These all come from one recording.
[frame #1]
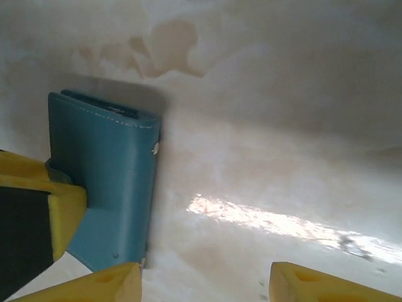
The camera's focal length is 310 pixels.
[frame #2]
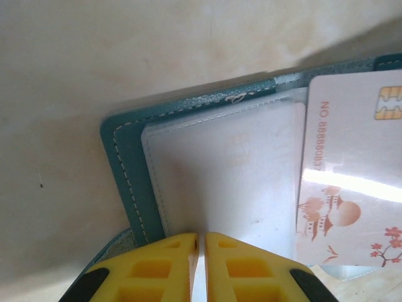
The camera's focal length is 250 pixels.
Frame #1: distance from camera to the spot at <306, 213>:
139 mm.
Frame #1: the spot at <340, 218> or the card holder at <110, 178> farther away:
The card holder at <110, 178>.
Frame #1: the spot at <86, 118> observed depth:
160 mm.
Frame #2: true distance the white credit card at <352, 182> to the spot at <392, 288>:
158 mm.
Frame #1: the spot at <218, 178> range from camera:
156 mm.
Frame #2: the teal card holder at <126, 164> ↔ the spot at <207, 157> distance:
25 mm.
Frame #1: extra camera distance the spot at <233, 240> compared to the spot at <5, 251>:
34 mm.
